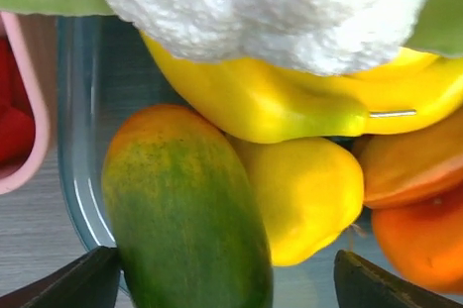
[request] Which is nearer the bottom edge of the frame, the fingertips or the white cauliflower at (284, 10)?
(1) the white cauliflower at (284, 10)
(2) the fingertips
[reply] 2
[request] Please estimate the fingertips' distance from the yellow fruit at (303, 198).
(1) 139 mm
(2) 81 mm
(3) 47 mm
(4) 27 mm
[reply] 3
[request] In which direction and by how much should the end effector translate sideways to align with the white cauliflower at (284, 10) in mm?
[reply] 14 mm right.
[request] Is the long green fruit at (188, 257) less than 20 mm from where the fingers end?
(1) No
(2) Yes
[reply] 1
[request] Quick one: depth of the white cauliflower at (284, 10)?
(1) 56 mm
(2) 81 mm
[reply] 2
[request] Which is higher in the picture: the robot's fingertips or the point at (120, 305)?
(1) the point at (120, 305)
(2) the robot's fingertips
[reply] 2
